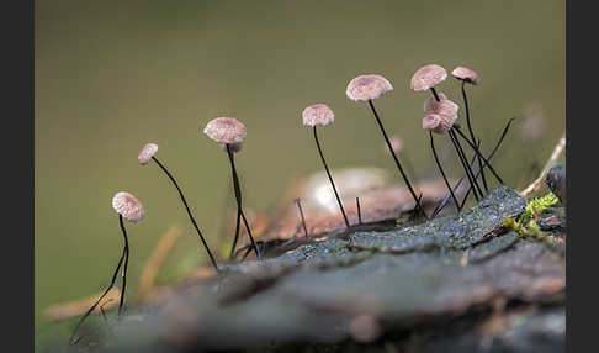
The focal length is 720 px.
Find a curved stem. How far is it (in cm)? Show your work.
Location: (100, 298)
Opposite edges: (69, 342), (126, 249)
Apparent span = √((126 − 69)² + (342 − 249)²) = 109 px
Actual span ≈ 2.2 cm
Distance = focal length × actual span / apparent span = 720 × 2.2 / 109 = 14.5 cm
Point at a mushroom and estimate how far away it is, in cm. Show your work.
Location: (132, 216)
Opposite edges: (72, 342), (133, 196)
Apparent span = √((133 − 72)² + (342 − 196)²) = 158 px
Actual span ≈ 3.0 cm
Distance = focal length × actual span / apparent span = 720 × 3.0 / 158 = 13.7 cm
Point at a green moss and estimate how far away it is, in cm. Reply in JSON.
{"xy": [530, 219], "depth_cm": 13.5}
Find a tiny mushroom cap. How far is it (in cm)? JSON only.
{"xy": [367, 88], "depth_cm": 13.3}
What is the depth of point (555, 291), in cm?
10.9
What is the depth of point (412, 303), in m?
0.105
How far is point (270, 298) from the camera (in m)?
0.108
